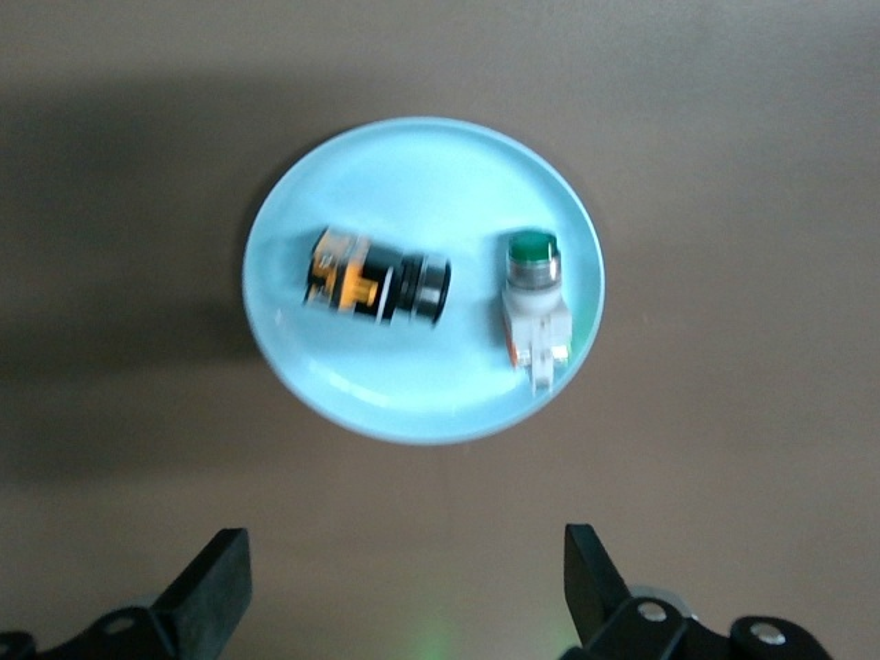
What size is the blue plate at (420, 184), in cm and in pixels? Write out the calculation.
True size ≈ 18.3 cm
Edge pixels: (244, 281), (602, 281)
Size in pixels = 602 - 244 = 358 px
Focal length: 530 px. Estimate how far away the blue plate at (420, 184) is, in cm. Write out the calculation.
Distance = focal length * true size / size in pixels = 530 * 18.3 / 358 = 27.1 cm
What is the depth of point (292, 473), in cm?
36.2
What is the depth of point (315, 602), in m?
0.439
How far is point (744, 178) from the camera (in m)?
0.261
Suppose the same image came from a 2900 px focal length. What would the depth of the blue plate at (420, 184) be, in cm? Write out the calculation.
Distance = focal length * true size / size in pixels = 2900 * 18.3 / 358 = 148.2 cm
